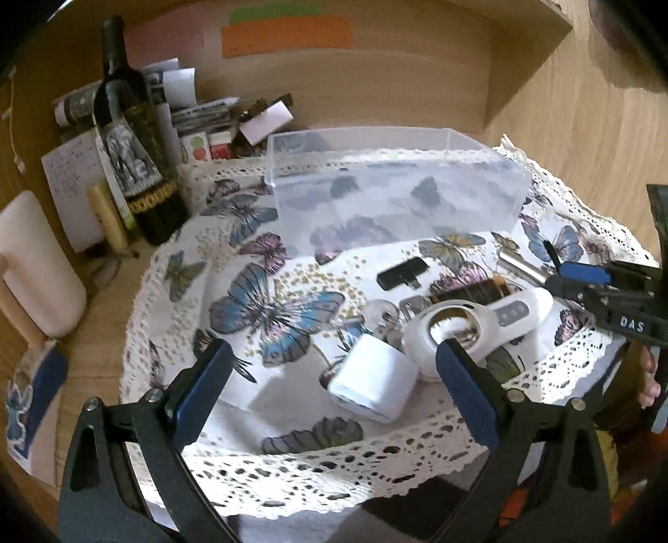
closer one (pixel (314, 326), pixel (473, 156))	pixel (314, 326)
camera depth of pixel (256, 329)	16.7cm
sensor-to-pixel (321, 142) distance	30.1cm
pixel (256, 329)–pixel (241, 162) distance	23.8cm
